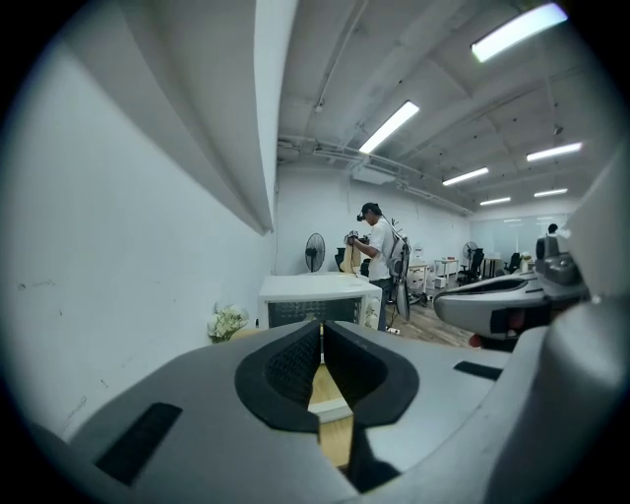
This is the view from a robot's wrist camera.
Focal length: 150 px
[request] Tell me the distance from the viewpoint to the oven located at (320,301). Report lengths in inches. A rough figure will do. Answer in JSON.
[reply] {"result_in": 19}
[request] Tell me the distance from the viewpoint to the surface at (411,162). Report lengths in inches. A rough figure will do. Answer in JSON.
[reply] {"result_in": 122}
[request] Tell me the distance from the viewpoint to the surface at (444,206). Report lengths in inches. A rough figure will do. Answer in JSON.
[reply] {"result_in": 172}
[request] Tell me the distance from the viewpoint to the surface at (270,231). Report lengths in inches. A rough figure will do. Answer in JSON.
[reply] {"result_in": 108}
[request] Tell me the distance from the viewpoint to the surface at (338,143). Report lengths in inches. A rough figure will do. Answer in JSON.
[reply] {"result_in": 100}
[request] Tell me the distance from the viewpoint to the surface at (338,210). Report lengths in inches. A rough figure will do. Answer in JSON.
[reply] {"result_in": 134}
